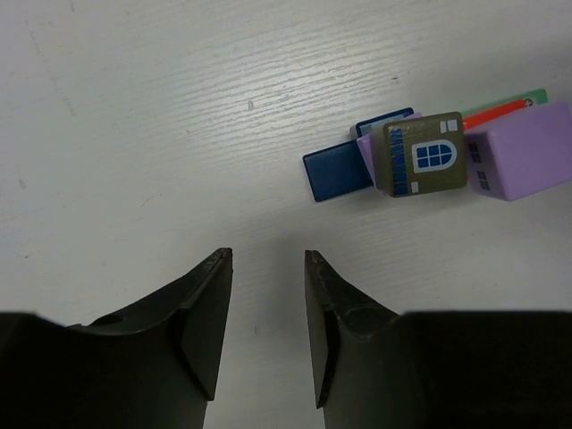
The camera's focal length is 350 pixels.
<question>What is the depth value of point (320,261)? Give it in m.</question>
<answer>0.13</answer>
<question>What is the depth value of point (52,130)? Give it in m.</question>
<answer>0.23</answer>
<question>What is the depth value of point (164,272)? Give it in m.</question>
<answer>0.24</answer>
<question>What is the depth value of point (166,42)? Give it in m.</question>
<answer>0.22</answer>
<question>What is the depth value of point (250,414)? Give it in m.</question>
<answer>0.26</answer>
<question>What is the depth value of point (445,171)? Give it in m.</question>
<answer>0.13</answer>
